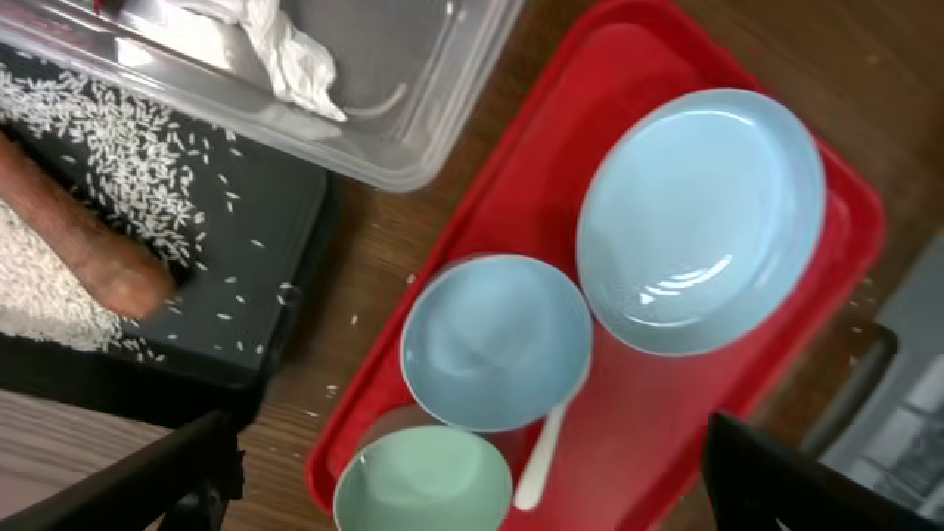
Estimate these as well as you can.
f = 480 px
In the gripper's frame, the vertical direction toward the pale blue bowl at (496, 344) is down.
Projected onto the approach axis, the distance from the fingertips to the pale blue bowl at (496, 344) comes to 20.8 cm.
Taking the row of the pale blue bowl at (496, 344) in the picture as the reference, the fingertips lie below it.
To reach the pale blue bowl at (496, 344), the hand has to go right.
